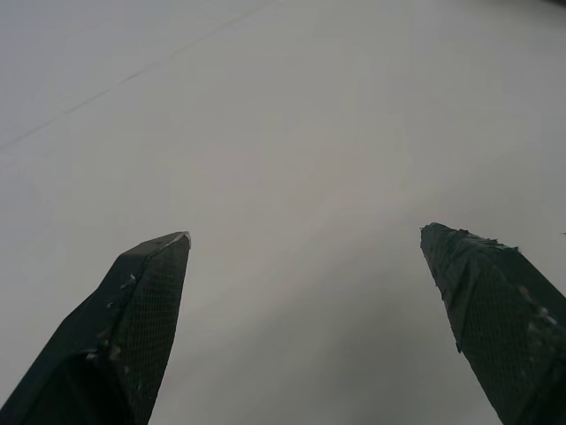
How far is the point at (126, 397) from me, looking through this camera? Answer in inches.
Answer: 2.4 in
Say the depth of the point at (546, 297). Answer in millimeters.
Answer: 61 mm
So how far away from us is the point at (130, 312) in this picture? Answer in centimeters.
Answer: 6.3 cm
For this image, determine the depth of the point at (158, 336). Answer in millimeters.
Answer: 76 mm
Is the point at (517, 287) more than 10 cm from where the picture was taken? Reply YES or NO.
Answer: NO
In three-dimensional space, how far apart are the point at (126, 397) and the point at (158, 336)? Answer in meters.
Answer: 0.016 m
